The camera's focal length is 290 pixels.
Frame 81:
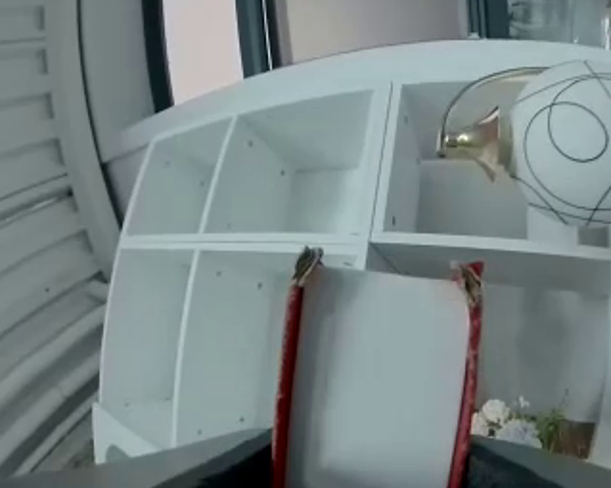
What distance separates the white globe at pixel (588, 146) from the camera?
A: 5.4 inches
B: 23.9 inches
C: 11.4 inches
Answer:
A
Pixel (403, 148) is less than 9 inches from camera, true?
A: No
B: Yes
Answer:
A
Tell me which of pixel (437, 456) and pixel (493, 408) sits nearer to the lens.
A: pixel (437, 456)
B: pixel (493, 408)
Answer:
A
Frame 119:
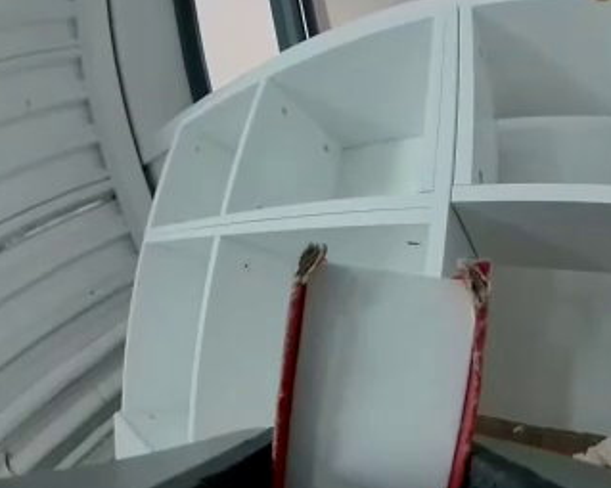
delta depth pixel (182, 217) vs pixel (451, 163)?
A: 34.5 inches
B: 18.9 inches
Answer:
B
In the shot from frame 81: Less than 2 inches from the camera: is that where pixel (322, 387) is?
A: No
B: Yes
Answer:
A
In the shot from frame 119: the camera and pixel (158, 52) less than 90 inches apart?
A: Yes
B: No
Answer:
A
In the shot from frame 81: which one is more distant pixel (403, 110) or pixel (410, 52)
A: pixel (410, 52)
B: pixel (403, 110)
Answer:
A
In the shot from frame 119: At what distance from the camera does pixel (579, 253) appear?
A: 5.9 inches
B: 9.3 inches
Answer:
B
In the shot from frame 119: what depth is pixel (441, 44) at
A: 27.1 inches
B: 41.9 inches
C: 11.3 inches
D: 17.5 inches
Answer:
C
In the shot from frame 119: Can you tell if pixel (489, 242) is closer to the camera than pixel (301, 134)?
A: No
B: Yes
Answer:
B
